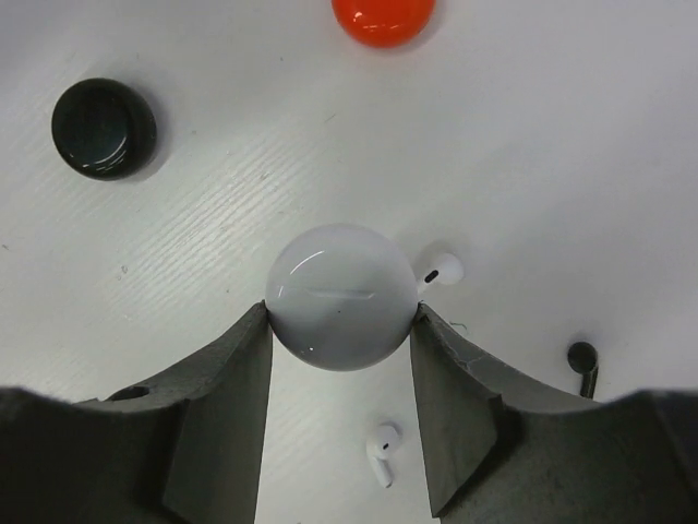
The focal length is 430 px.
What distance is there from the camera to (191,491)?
0.068 metres

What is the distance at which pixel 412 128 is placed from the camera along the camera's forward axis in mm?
210

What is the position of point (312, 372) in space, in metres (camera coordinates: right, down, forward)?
(-0.019, 0.057, 0.221)

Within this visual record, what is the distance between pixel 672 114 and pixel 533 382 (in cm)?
19.4

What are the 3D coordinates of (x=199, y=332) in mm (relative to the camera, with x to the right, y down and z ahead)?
(-79, 36, 224)

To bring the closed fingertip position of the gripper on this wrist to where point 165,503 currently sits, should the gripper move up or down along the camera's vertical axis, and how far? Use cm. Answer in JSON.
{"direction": "down", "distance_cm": 1.8}

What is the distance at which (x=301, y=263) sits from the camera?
12.8 centimetres

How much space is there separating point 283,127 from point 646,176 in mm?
180

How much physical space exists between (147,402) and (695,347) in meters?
0.248

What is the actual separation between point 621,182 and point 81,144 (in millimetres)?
261

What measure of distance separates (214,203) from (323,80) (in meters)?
0.083

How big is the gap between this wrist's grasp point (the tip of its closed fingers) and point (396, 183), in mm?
88

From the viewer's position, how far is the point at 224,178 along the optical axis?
21.7 cm

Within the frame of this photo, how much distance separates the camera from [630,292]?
208 mm

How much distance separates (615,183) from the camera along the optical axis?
0.205 m

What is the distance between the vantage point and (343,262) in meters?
0.126

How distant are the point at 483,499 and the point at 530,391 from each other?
0.020 metres

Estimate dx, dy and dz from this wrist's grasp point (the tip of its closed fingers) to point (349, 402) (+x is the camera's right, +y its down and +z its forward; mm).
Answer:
(2, 55, 71)

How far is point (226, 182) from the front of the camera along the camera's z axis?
217mm

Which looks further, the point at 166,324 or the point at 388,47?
the point at 166,324

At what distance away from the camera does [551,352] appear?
0.213 metres

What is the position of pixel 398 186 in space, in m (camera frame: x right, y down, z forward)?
(0.025, -0.038, 0.212)

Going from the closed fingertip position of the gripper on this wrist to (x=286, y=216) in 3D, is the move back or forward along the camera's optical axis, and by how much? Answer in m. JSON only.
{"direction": "forward", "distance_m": 0.067}

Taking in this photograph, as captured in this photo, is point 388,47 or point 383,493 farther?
point 383,493
